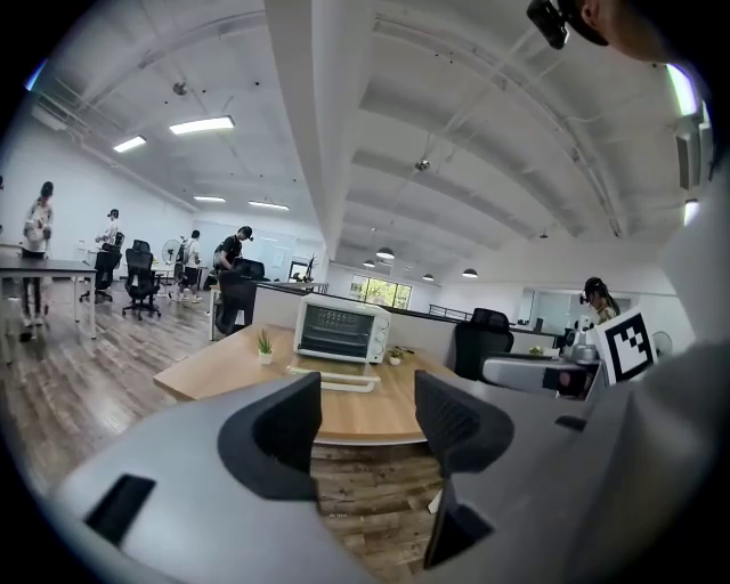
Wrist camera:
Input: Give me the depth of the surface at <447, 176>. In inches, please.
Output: Around 117.6 in.
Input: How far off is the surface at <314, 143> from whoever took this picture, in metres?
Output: Estimated at 1.069 m.
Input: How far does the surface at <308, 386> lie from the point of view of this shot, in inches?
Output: I'd say 3.0 in.
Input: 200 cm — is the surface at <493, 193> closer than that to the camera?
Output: No
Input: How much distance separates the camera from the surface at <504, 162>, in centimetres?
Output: The camera is 202.9 cm from the surface at <504, 162>.
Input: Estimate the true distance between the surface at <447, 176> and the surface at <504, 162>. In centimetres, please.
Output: Around 117.8 cm, point to point.
